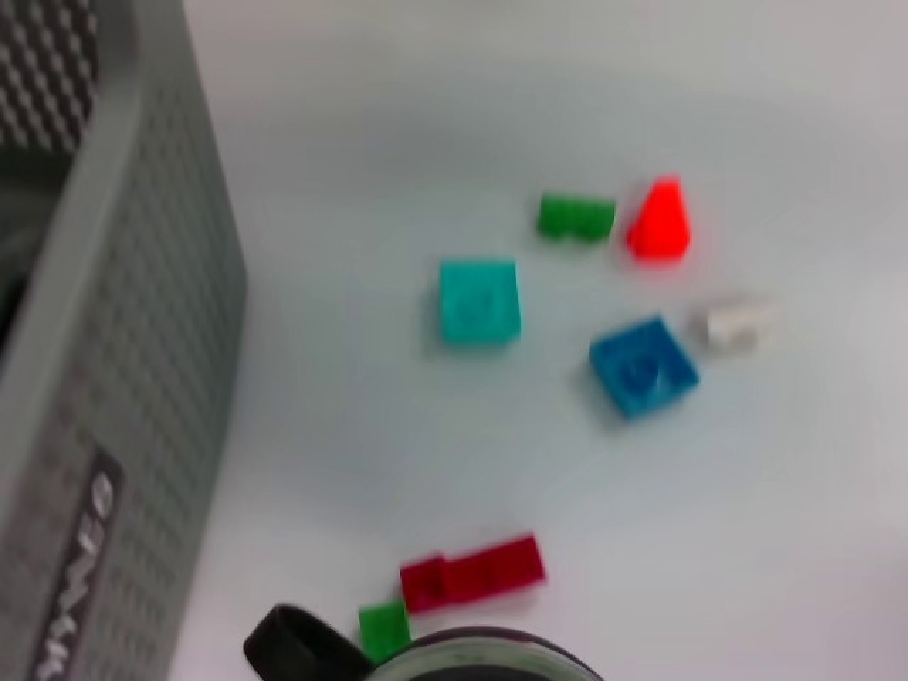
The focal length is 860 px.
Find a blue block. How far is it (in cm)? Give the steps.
Pixel: (644, 369)
Edges: (604, 386), (680, 348)
Size in the image = sqrt((680 - 604)^2 + (386 - 348)^2) = 85 px
True size ≈ 3.3 cm
Distance from the camera = focal length * true size / size in the image = 860 * 3.3 / 85 = 33.4 cm
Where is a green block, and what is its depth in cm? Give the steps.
Pixel: (383, 624)
Edges: (362, 636), (408, 628)
Size in the image = sqrt((408 - 362)^2 + (636 - 628)^2) = 47 px
True size ≈ 1.5 cm
Distance from the camera = focal length * true size / size in the image = 860 * 1.5 / 47 = 27.4 cm
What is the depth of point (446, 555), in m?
0.31
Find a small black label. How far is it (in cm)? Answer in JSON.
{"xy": [74, 589], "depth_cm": 19.9}
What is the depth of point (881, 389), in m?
0.34
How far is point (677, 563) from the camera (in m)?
0.31
